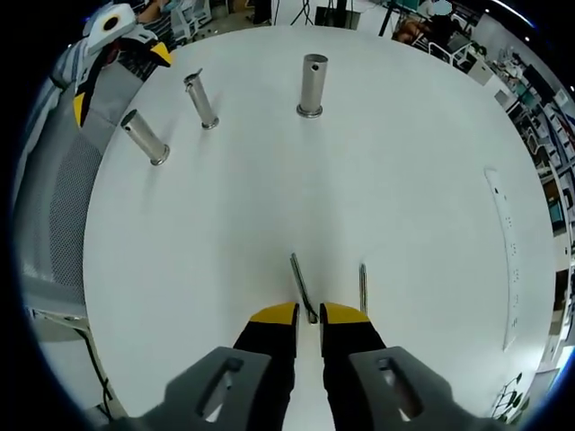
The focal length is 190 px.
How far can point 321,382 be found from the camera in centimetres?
10.6

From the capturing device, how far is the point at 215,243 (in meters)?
0.133

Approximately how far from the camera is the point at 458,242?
0.143 meters

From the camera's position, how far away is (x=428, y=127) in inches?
7.24

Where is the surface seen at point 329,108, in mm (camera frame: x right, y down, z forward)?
(32, -120, 177)

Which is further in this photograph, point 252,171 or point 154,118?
point 154,118

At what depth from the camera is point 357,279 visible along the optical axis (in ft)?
0.428

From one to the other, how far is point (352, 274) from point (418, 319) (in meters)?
0.076

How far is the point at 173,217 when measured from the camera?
136 millimetres

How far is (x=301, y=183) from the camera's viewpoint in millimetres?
150

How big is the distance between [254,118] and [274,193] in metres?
0.088

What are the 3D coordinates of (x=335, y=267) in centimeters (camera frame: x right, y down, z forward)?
(2.6, 3.3, 13.2)

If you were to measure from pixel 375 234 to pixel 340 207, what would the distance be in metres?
0.035

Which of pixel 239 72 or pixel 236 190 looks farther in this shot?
pixel 239 72

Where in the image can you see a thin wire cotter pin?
[301, 285]

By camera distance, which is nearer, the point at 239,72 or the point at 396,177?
the point at 396,177

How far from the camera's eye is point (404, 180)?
0.514 ft

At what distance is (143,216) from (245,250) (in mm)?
110
